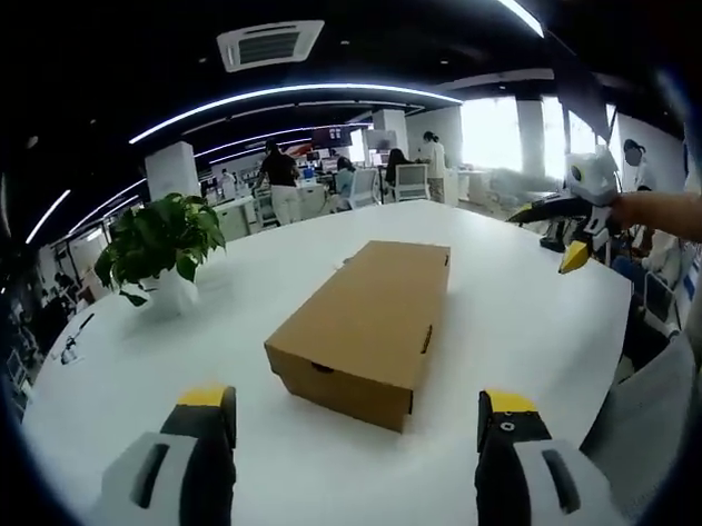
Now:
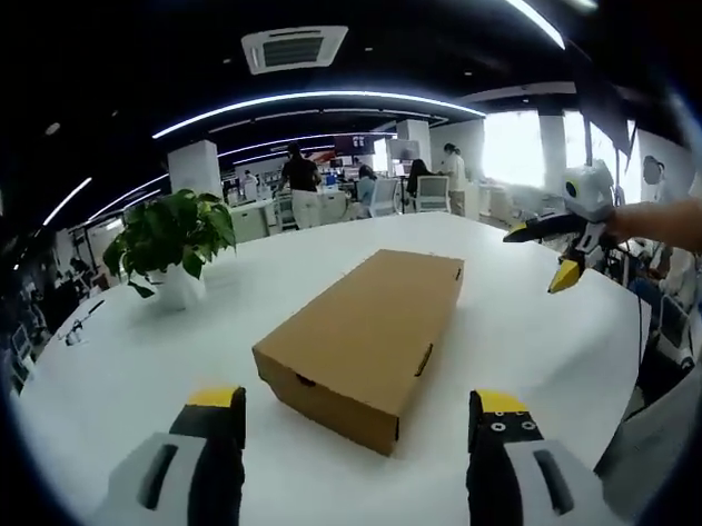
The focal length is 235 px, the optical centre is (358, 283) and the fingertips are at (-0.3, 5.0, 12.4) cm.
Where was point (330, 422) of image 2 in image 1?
[342, 406]
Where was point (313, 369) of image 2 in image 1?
[327, 357]
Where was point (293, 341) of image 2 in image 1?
[303, 334]
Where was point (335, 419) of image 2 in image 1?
[347, 403]
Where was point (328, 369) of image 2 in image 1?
[341, 356]
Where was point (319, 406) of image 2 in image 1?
[332, 392]
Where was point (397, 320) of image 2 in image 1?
[397, 307]
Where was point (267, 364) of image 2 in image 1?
[280, 357]
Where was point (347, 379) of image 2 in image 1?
[360, 363]
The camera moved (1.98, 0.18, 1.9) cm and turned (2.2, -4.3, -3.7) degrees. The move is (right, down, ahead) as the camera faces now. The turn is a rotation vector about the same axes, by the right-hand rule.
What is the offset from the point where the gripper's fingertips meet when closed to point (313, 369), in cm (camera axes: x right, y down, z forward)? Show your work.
Same point in image 1: (327, 357)
Lens distortion: small
With the camera's turn undone = (327, 357) rotated by (-2.2, 4.3, 3.7) degrees = (339, 365)
Parallax in x = 339 - 313 = 26 px
Pixels from centre = 339 - 358 = -19 px
Depth = (focal length · move right - pixels from centre · move ahead) / parallax = (235 · 1.98 - (-19) · 1.9) / 26 = (465.3 - (-36.1)) / 26 = 501.4 / 26 = 19.3 cm
Right of the camera ≈ -3.9 cm
Down from the camera ≈ 7.6 cm
Offset = (right, down, depth) - fingertips = (-3.9, 7.6, 19.3) - (-0.3, 5.0, 12.4) = (-3.6, 2.6, 6.9) cm
Between the fingers? no
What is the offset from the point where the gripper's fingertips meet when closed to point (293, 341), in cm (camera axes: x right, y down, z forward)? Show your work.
Same point in image 1: (303, 334)
Lens distortion: small
With the camera's turn undone = (303, 334) rotated by (-2.2, 4.3, 3.7) degrees = (317, 340)
Parallax in x = 317 - 293 = 24 px
Pixels from centre = 317 - 358 = -41 px
Depth = (focal length · move right - pixels from centre · move ahead) / parallax = (235 · 1.98 - (-41) · 1.9) / 24 = (465.3 - (-77.9)) / 24 = 543.2 / 24 = 22.6 cm
Right of the camera ≈ -6.6 cm
Down from the camera ≈ 5.9 cm
Offset = (right, down, depth) - fingertips = (-6.6, 5.9, 22.6) - (-0.3, 5.0, 12.4) = (-6.3, 0.9, 10.2) cm
Between the fingers? no
